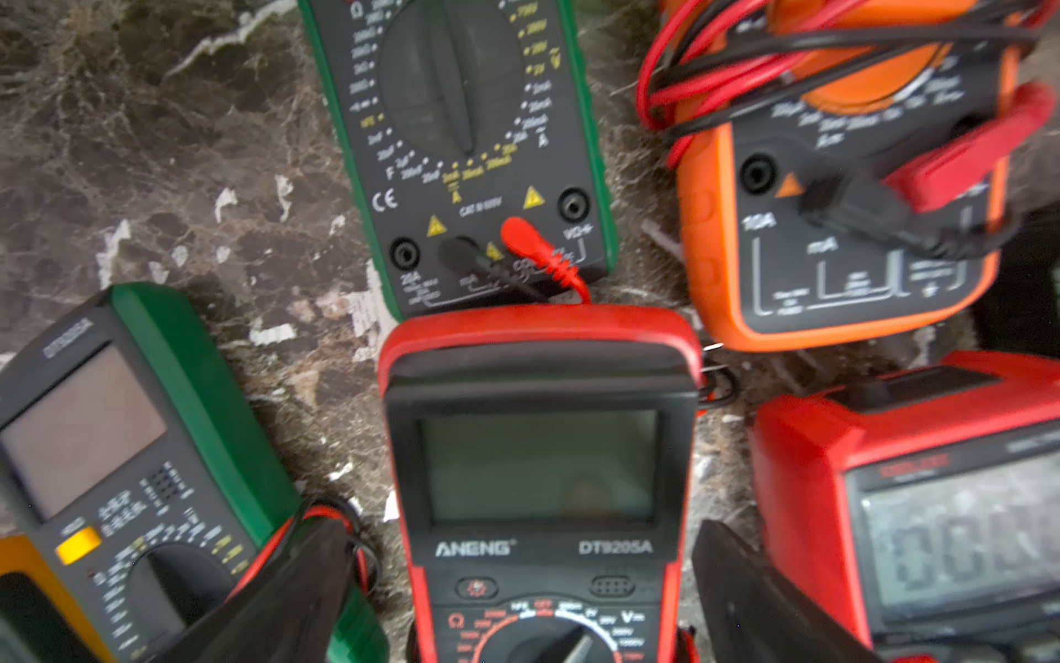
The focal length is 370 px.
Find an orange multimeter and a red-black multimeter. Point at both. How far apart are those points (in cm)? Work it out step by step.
Orange multimeter: pixel (793, 282), depth ≈ 10.1 cm
Red-black multimeter: pixel (539, 401), depth ≈ 8.9 cm
Gap across the image ≈ 7.6 cm
Depth gap = 10.1 − 8.9 = 1.2 cm
Total distance = √(gap across the image² + depth gap²) = √(7.6² + 1.2²) = 7.7 cm
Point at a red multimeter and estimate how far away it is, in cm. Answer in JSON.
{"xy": [907, 468], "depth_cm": 9.7}
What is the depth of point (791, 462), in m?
0.11
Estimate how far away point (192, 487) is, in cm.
12.7
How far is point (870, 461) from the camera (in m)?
0.10
